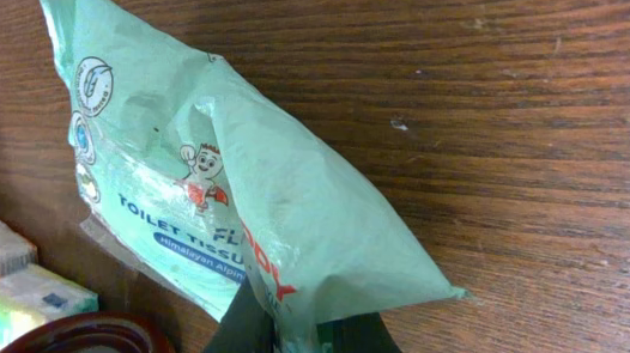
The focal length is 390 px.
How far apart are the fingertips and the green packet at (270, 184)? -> The fingertips are 3.4 cm from the green packet at (270, 184).
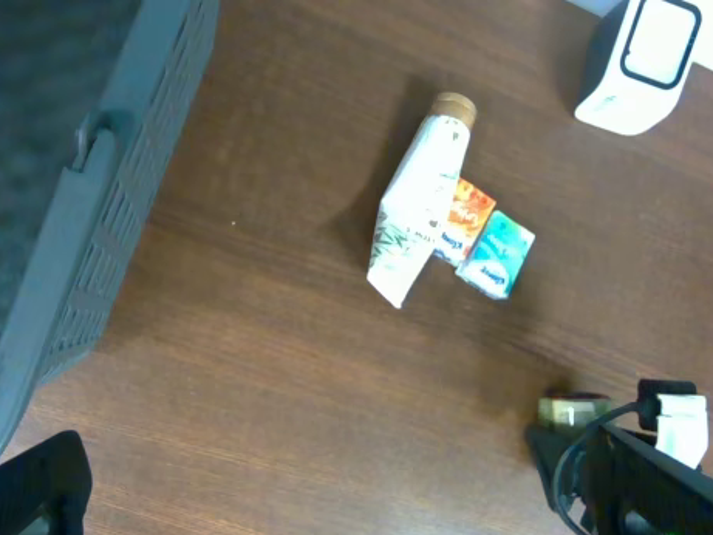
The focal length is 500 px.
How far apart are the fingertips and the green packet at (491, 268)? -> The fingertips are 42.2 cm from the green packet at (491, 268).
